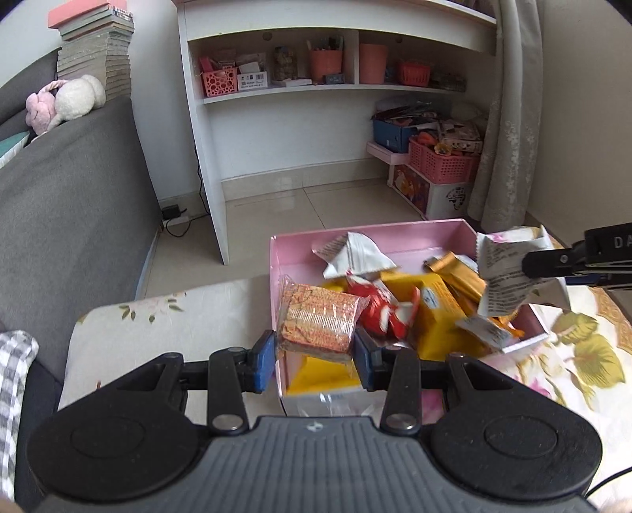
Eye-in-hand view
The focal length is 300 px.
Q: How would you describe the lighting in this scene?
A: The scene is lit by soft, fairly even indoor light.
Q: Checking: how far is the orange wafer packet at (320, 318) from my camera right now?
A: Approx. 0.152 meters
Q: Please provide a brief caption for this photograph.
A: Robotic gripper holding a packaged snack
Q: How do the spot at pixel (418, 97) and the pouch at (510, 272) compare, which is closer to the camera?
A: The pouch at (510, 272)
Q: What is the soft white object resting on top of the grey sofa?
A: A plush toy
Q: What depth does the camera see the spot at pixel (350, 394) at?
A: Approx. 0.193 meters
